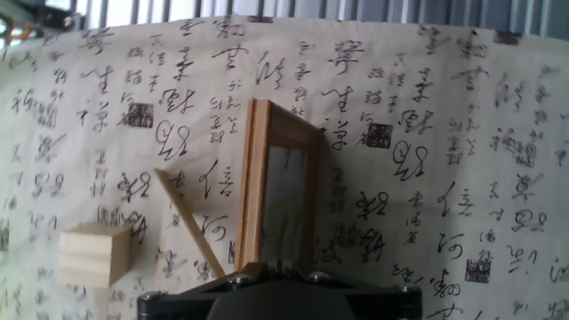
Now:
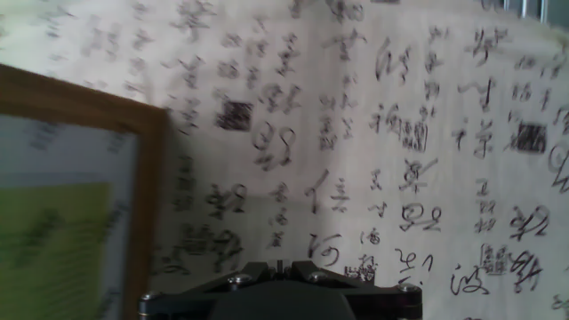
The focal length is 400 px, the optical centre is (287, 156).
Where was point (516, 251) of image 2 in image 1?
out of view
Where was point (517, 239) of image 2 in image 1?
out of view
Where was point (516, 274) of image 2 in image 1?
out of view
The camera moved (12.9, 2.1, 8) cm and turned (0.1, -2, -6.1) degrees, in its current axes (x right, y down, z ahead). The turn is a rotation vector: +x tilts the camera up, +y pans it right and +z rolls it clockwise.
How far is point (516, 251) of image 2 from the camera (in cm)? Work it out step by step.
Same point in image 1: out of view, so can't triangulate
Depth by eye: about 41.0 cm
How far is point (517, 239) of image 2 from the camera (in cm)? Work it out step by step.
Same point in image 1: out of view, so can't triangulate
Depth by eye: about 41.0 cm
